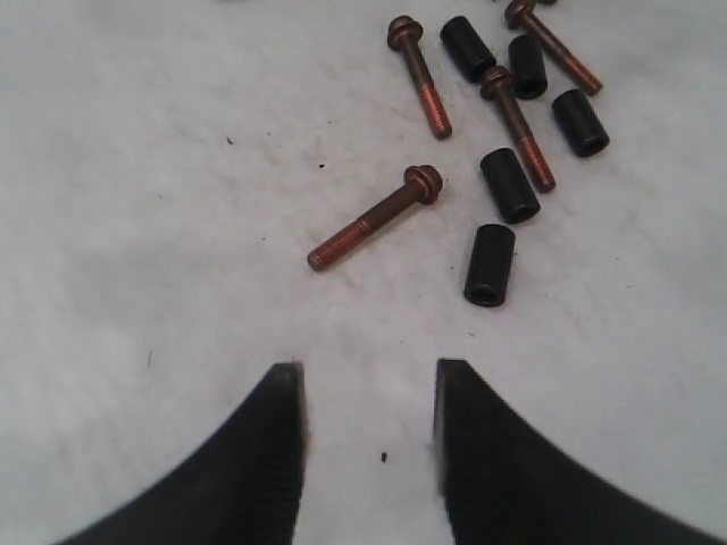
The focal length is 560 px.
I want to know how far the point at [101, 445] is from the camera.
approximately 19.8 centimeters

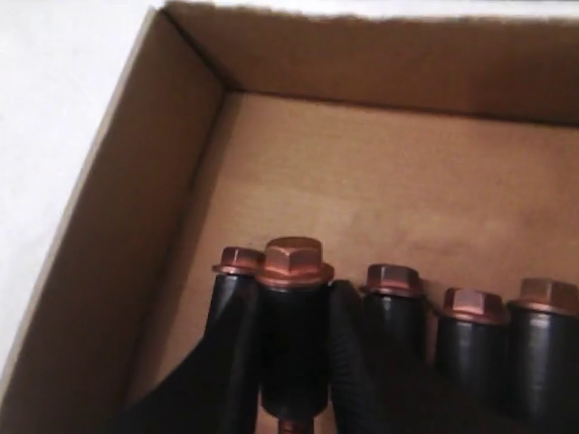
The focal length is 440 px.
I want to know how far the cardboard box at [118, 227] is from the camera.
approximately 15.2 centimeters

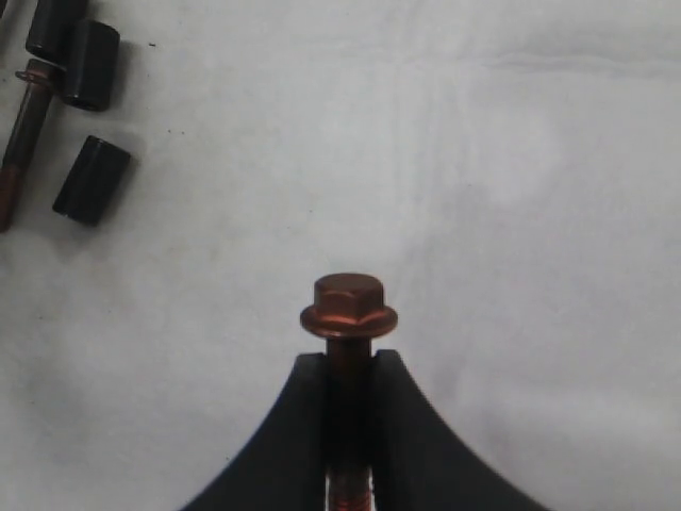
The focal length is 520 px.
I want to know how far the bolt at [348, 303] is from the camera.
approximately 9.8 centimeters

